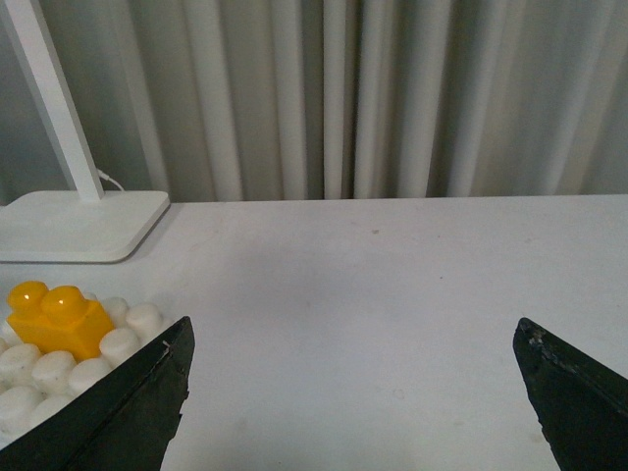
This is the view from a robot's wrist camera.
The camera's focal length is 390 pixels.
### Please compare the point at x=151, y=116 and the point at x=33, y=370 and say which is nearer to the camera. Tell me briefly.
The point at x=33, y=370 sits closer.

### What is the distance between the camera and the point at x=382, y=270? Tell me briefly.
Looks like 433 millimetres.

### Is the point at x=546, y=287 more than 600 millimetres from where the picture was taken? (Y/N)
N

### Tell me the distance between the camera and the point at x=74, y=201. Tell me briefly.
It's about 554 millimetres away.

### Which is closer to where the photo was taken from, the point at x=552, y=300 or the point at x=107, y=92? Tell me briefly.
It's the point at x=552, y=300.

### What distance separates the point at x=107, y=92 from the point at x=74, y=201? Tell me briefly.
Just about 165 millimetres.

